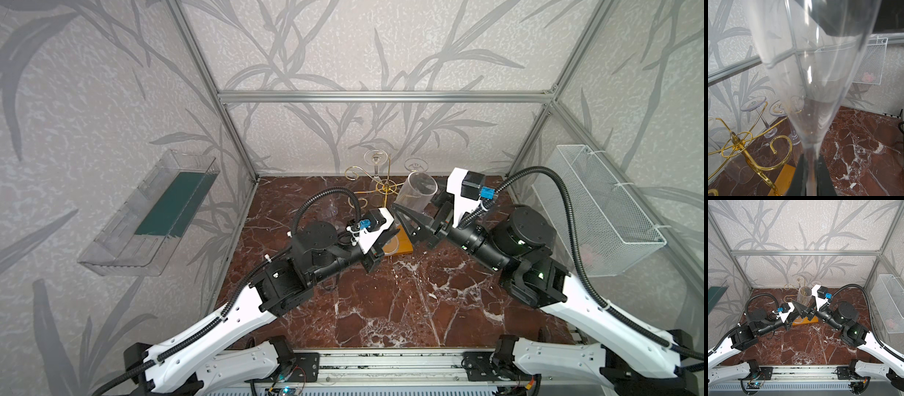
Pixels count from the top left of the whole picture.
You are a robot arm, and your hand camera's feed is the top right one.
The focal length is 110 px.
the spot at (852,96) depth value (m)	0.75
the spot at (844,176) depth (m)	0.42
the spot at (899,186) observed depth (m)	0.36
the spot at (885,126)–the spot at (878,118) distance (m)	0.06
